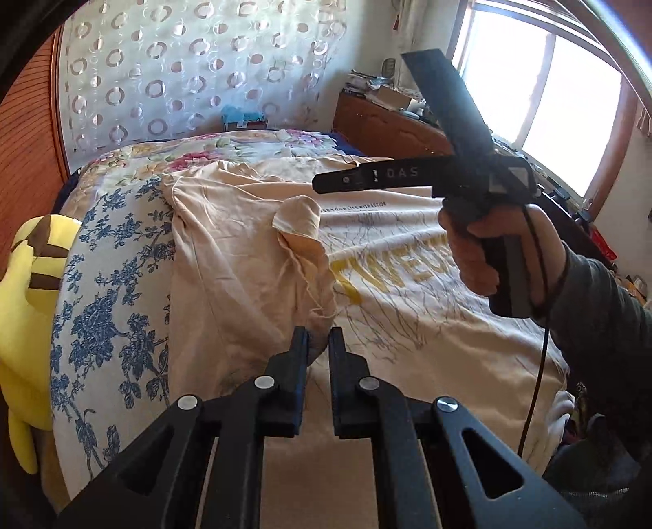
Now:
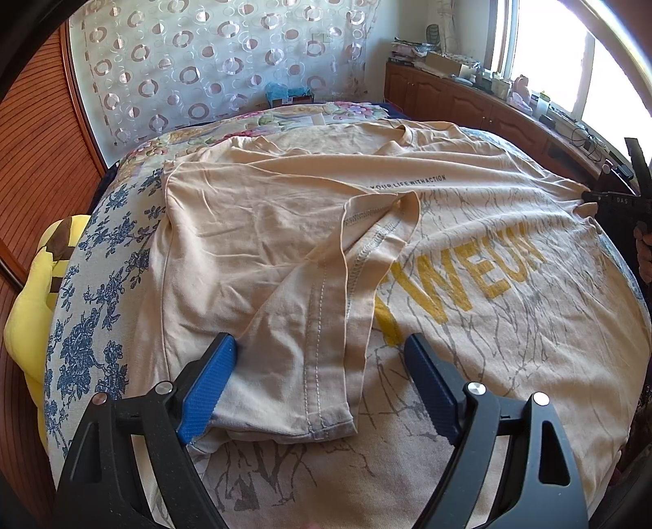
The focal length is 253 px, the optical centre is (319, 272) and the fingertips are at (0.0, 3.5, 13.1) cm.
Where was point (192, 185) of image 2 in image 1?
[195, 198]
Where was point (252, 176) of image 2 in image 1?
[240, 197]
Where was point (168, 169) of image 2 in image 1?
[168, 182]
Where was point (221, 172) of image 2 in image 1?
[216, 190]
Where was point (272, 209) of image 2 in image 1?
[260, 224]
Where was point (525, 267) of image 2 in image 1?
[445, 264]
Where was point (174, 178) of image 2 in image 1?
[178, 189]
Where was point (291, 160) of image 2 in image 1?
[271, 186]
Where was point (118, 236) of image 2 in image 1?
[125, 232]
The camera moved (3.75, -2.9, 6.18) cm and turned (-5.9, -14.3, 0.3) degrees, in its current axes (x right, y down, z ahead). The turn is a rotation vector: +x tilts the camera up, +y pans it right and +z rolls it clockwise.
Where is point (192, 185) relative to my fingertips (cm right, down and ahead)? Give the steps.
In image 1: (195, 198)
Lens distortion: significant, but it mostly cancels in the depth
Without the rotation = (195, 198) rotated by (5.9, 14.3, -0.3) degrees = (263, 177)
Parallax in x = 263 - 192 = 71 px
Pixels from centre = 263 - 319 = -56 px
Depth = (focal length · move right - pixels from centre · move ahead) / parallax = (253 · 3.75 - (-56) · 6.18) / 71 = (948.75 - (-346.08)) / 71 = 1294.83 / 71 = 18.2 cm
Right of the camera ≈ -10.5 cm
Down from the camera ≈ -7.3 cm
Offset = (right, down, depth) - fingertips = (-10.5, -7.3, 18.2) - (0.0, 3.5, 13.1) = (-10.5, -10.8, 5.1) cm
Would the fingertips close on that exact spot? no
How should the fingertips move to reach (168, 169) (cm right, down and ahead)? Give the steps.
In image 1: (168, 182)
Lens distortion: significant, but it mostly cancels in the depth
Without the rotation = (168, 182) rotated by (5.9, 14.3, -0.3) degrees = (239, 164)
Parallax in x = 239 - 168 = 71 px
Pixels from centre = 239 - 319 = -80 px
Depth = (focal length · move right - pixels from centre · move ahead) / parallax = (253 · 3.75 - (-80) · 6.18) / 71 = (948.75 - (-494.4)) / 71 = 1443.15 / 71 = 20.3 cm
Right of the camera ≈ -15.1 cm
Down from the camera ≈ -10.3 cm
Offset = (right, down, depth) - fingertips = (-15.1, -10.3, 20.3) - (0.0, 3.5, 13.1) = (-15.1, -13.8, 7.2) cm
Would the fingertips close on that exact spot? no
